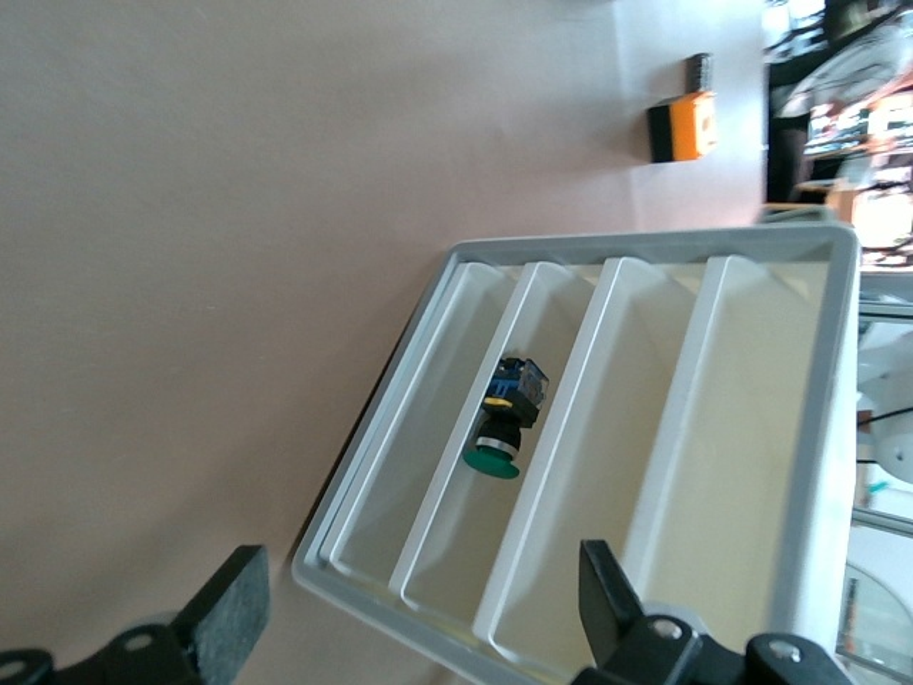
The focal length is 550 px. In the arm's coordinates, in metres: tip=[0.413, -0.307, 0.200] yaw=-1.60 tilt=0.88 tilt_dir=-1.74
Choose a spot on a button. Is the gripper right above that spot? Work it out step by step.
Button: at (507, 423)
Going straight down, the gripper lands at: (145, 420)
Offset right in the picture ≈ 0.181 m
Offset up in the picture ≈ -0.028 m
Picture right, in the arm's axes = (cos(yaw), sin(yaw)) = (cos(-1.60), sin(-1.60)) = (-0.029, -1.000)
Picture up, in the arm's axes = (-sin(yaw), cos(yaw)) = (1.000, -0.029)
Move = offset right × picture right + offset up × picture up = 0.181 × (-0.029, -1.000) + (-0.028) × (1.000, -0.029) = (-0.033, -0.180) m
New position = tip + move = (0.413, -0.307) + (-0.033, -0.180) = (0.380, -0.487) m
Distance to move = √((-0.033)² + (-0.180)²) = 0.183 m
Lined up (within 0.02 m)? 0.183 ≥ 0.02, so no
